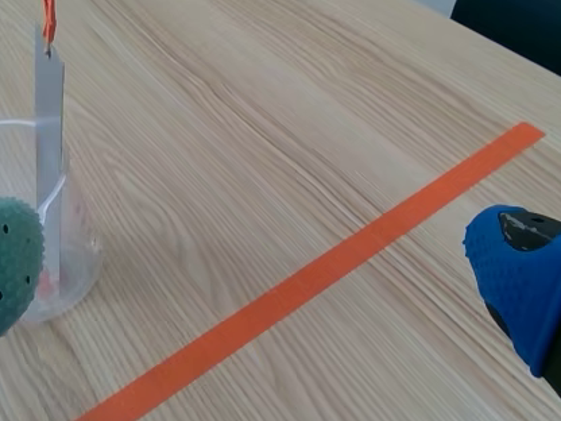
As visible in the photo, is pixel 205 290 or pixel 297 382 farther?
pixel 205 290

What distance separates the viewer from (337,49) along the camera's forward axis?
46.6 cm

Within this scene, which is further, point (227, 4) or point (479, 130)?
point (227, 4)

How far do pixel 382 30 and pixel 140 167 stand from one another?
9.92 inches

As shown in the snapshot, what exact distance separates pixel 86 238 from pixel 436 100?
0.899 ft

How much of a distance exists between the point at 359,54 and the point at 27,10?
357 mm

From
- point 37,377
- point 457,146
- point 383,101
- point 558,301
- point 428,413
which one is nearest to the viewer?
point 558,301

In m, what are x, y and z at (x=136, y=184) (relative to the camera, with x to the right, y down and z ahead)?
(-0.102, -0.019, 0.381)

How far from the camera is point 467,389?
263mm

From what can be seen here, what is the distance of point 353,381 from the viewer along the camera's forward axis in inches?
10.72

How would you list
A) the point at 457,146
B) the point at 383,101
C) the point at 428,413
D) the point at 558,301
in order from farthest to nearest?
the point at 383,101 > the point at 457,146 > the point at 428,413 > the point at 558,301

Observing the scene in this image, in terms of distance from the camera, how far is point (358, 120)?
403mm

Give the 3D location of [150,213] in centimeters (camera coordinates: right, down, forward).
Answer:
(-8.8, 0.2, 36.1)

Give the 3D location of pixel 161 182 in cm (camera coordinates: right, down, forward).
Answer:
(-8.4, -2.0, 38.0)

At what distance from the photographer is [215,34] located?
1.634ft

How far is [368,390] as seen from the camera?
0.268 m

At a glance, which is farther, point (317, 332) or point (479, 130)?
point (479, 130)

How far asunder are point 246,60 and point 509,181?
0.809 ft

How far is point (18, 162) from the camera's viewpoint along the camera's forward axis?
31.0cm

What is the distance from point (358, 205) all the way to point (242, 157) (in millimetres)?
96

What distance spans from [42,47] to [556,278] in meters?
0.244

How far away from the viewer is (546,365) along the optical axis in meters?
0.094

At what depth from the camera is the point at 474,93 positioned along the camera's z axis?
1.343ft
